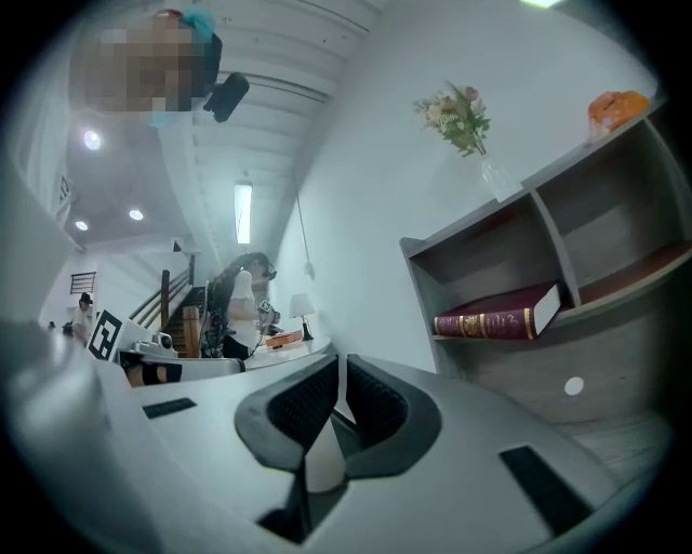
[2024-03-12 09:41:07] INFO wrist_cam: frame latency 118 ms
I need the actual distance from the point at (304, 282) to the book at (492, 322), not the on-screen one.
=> 147.6 centimeters
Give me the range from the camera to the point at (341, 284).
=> 100.2 centimeters
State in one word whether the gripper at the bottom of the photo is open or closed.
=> Closed
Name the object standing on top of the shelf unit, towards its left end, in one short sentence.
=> It is a clear vase holding a bunch of flowers.
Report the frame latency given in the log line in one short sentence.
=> The frame latency was 118 ms.
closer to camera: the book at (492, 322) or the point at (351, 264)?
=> the book at (492, 322)
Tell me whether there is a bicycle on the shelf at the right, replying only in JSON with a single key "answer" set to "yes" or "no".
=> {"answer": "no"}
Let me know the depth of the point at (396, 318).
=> 64.9 centimeters
